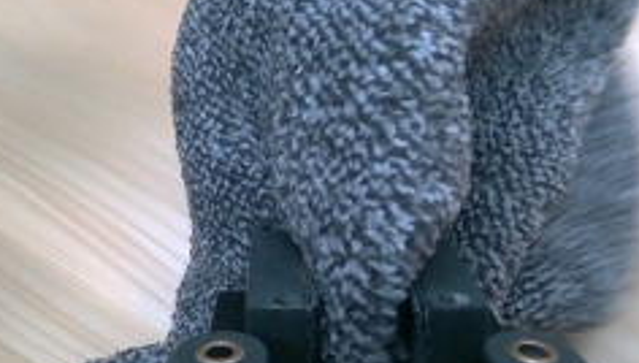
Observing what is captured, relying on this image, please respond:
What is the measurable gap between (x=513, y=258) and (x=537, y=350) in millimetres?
46

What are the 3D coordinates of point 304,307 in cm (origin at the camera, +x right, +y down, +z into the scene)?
(-0.2, 1.7, 7.6)

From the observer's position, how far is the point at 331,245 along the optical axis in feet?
0.264

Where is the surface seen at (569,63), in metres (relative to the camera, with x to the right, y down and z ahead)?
(0.055, -0.026, 0.133)

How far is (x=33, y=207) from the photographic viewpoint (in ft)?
0.681

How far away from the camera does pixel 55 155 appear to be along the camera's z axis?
8.85 inches

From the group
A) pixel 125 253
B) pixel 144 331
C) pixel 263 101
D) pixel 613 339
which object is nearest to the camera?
pixel 263 101

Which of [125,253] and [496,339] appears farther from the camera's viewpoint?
[125,253]

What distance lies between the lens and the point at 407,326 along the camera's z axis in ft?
0.262

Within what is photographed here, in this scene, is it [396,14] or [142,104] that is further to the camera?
[142,104]

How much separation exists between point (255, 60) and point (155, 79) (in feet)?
0.529

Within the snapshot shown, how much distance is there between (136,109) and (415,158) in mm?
180

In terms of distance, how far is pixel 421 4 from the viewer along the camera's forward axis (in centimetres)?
8.6

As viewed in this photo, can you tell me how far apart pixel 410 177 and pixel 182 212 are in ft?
0.426

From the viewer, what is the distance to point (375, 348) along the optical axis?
0.255ft

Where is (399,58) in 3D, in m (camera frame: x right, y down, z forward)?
(0.011, -0.017, 0.084)

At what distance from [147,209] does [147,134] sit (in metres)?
0.039

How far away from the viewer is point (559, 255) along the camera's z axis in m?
0.148

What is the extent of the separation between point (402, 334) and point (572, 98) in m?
0.078

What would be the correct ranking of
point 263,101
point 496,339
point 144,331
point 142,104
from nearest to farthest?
point 496,339 < point 263,101 < point 144,331 < point 142,104

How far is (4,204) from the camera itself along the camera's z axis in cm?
21.1

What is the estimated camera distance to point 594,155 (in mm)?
177
